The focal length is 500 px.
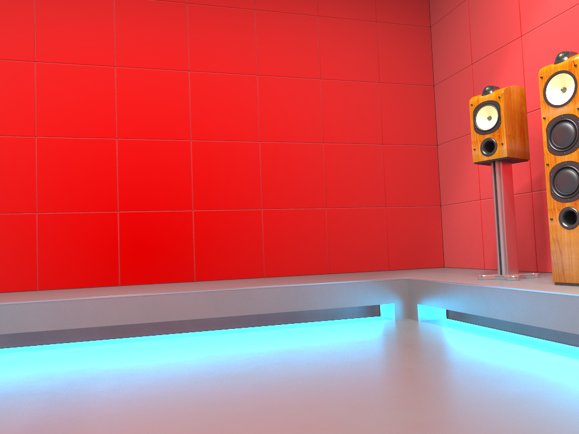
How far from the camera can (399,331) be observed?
2.65 meters

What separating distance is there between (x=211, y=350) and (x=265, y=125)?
6.26ft

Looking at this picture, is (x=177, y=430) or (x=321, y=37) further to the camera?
(x=321, y=37)

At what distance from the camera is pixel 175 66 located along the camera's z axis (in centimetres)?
356

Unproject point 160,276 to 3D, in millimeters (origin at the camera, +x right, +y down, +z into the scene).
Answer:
(-882, 405, 3438)

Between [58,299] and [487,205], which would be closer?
[58,299]

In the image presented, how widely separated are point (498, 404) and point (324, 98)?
9.38ft

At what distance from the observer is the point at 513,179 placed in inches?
130

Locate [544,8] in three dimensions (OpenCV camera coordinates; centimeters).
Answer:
(153, -125, 301)

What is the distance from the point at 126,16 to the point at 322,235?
2.09 metres

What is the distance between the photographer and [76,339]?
271 cm

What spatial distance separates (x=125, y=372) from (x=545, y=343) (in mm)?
1793

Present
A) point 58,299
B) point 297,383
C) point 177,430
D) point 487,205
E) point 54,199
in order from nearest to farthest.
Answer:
point 177,430 → point 297,383 → point 58,299 → point 54,199 → point 487,205

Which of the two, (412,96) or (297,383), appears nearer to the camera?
(297,383)

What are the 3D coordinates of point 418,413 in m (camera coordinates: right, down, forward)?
(0.35, 0.54, 1.37)

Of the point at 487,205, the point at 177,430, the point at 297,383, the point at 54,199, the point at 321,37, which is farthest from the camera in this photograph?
the point at 321,37

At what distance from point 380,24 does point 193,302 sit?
2727 millimetres

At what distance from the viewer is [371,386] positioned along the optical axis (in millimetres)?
1651

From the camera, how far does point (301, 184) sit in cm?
377

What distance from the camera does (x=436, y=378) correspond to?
5.62 ft

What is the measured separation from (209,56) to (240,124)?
0.54 metres

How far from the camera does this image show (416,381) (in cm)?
170

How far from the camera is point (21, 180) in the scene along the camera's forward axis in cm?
323
